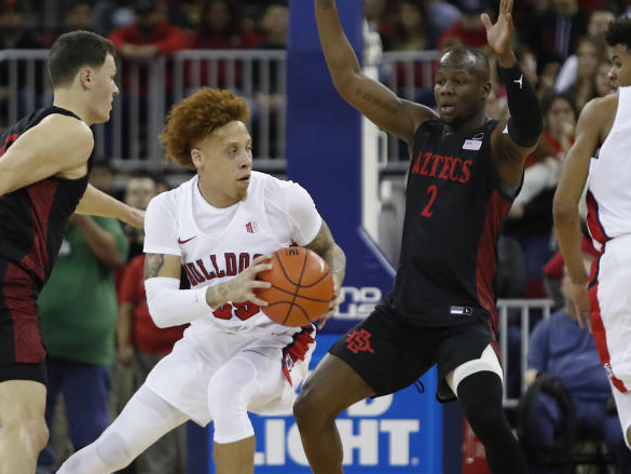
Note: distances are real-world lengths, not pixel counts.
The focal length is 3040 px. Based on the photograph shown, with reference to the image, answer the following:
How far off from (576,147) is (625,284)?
0.74 m

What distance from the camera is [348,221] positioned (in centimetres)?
1849

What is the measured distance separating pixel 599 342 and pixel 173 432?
8186 millimetres

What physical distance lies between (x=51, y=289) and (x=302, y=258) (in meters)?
8.59

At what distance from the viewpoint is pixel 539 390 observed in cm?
1939

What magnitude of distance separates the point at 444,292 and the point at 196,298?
1.37 m

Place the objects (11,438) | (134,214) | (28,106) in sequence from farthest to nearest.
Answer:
(28,106), (134,214), (11,438)

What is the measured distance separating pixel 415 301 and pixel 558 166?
10.9 meters

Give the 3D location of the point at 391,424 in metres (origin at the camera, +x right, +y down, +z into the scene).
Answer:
(0.46, 1.15, 18.60)

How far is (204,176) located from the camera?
1213cm

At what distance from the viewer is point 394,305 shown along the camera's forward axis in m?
12.6

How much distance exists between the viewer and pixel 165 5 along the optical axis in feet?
101

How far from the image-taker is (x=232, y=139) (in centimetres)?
1202

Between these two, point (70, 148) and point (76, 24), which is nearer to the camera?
point (70, 148)

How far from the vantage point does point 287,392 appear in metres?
12.1

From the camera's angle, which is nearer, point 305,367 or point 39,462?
point 305,367

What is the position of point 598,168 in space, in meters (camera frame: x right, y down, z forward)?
(1.22, -0.29, 13.19)

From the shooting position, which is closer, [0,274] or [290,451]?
[0,274]

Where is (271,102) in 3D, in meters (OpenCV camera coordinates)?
(-0.41, -1.25, 28.22)

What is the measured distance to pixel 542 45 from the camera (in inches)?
1089

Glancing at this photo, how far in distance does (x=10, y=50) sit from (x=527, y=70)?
19.0 feet

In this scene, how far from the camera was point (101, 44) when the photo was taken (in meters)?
12.2

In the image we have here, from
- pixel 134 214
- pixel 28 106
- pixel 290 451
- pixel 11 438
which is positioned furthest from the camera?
pixel 28 106
